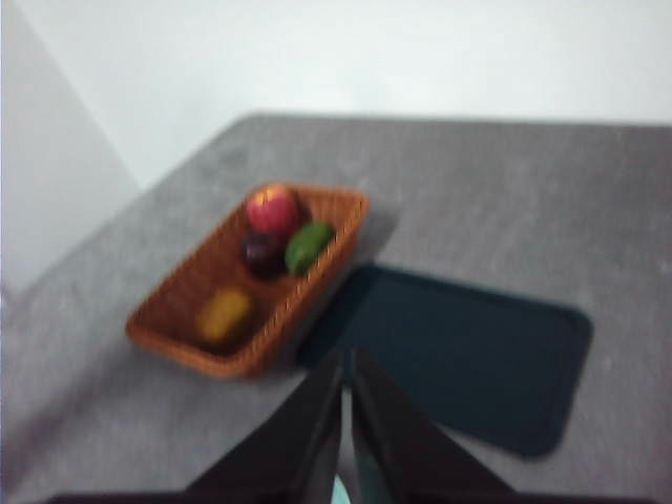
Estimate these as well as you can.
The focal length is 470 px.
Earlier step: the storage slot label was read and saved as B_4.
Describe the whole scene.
An orange-brown basket sits on a grey surface with a few items in it that look like fruit or vegetables: one red, one dark purple, one green and one yellowish. Next to it is an empty dark rectangular tray. Dark gripper parts show at the bottom edge, and a pale wall is behind.
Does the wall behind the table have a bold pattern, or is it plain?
The wall is plain and pale, with no bold pattern on it.
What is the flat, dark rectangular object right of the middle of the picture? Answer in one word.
Tray
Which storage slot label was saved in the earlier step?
The saved storage slot label was B_4.
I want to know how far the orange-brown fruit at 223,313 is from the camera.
52.5 cm
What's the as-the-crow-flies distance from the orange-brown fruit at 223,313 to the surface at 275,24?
57.6 cm
